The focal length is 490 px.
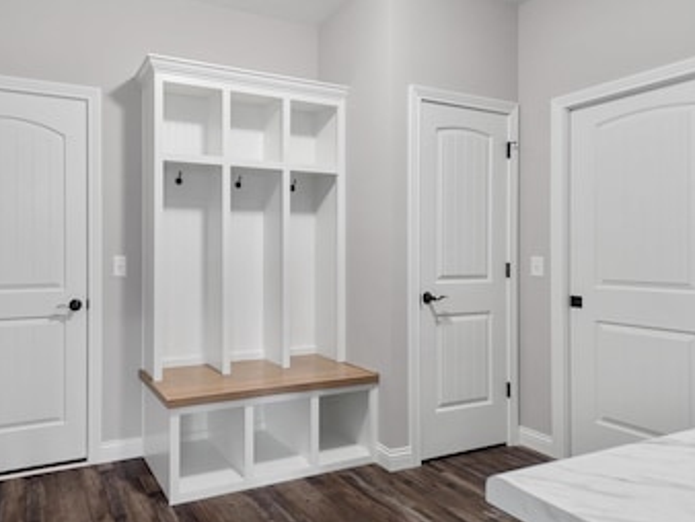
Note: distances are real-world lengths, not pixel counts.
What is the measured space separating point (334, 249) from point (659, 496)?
2.42 meters

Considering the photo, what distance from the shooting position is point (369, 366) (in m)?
2.98

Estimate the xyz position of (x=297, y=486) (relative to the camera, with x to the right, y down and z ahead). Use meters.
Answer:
(-0.30, 1.17, 2.56)

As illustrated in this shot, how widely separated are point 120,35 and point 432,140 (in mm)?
1912

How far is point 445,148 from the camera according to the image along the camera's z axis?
3073mm

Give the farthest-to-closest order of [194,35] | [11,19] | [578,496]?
1. [194,35]
2. [11,19]
3. [578,496]

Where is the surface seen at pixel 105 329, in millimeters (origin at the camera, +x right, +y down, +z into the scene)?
(-1406, 399, 2598)

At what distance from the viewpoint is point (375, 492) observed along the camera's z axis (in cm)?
257

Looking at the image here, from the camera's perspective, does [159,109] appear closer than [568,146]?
Yes

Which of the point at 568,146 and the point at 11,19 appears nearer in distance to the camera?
the point at 11,19

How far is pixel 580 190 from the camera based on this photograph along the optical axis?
314 cm

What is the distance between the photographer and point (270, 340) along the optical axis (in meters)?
2.98

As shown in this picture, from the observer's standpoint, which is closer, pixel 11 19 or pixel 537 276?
pixel 11 19

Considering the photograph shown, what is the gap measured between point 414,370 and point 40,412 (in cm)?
207

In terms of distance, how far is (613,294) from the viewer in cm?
303

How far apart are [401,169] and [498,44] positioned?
44.6 inches

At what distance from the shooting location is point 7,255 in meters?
2.26

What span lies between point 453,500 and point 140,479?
158cm

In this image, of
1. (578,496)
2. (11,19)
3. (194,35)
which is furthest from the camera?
(194,35)

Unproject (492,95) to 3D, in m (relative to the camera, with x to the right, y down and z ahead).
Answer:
(0.81, -1.01, 3.29)

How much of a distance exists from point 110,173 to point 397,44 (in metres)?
1.78

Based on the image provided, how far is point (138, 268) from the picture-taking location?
2.71 meters

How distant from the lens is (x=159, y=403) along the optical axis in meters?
2.40
